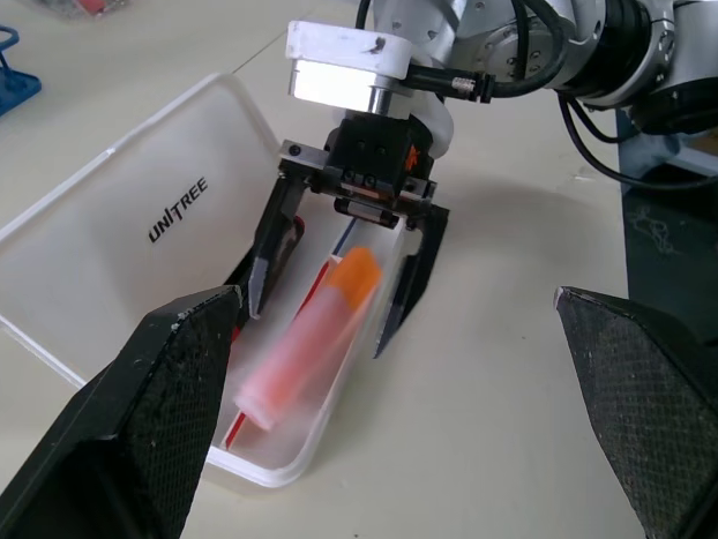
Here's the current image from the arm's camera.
<question>How far is the spot at pixel (x=499, y=51) from me, looking through this camera? Tell me briefly.</question>
<answer>That's 226 millimeters.</answer>
<question>What's the distance to the spot at pixel (x=77, y=234) from the camera position? Tell me briefly.</question>
<answer>That's 206 millimeters.</answer>
<question>Let me know the depth of the spot at pixel (x=576, y=66). Tell me briefly.</question>
<answer>Around 249 millimeters.</answer>
